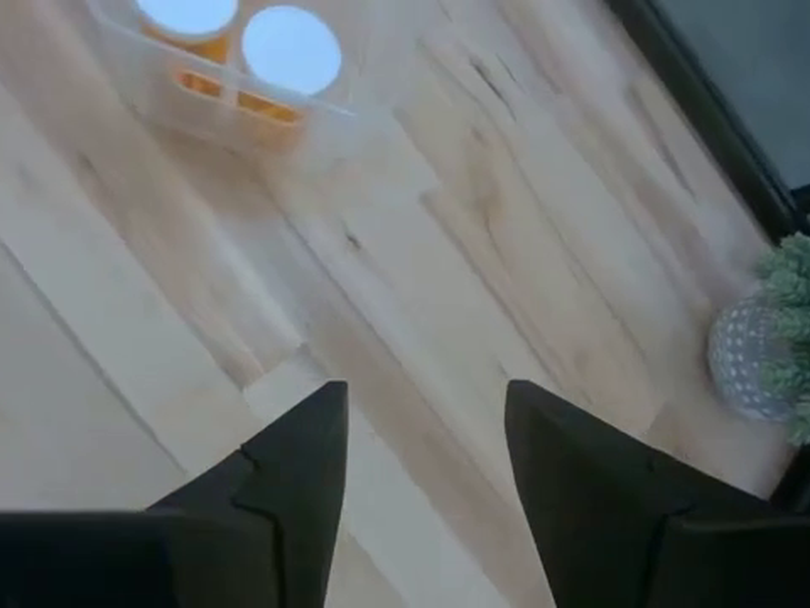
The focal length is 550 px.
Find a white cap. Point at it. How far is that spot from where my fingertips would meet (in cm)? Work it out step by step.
Where the fingertips would meet: pixel (430, 400), depth ≈ 10.9 cm
White cap: pixel (291, 41), depth ≈ 24.9 cm
Ahead = object depth − fingertip depth = 24.9 − 10.9 = 14.0 cm
Right of the fingertips ≈ -5.0 cm
Down from the fingertips ≈ -13.9 cm
Total distance = √(ahead² + right² + down²) = √(14.0² + (-5.0)² + (-13.9)²) = 20.4 cm
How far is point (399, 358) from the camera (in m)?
0.32
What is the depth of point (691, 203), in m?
0.42
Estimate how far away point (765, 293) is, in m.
0.36
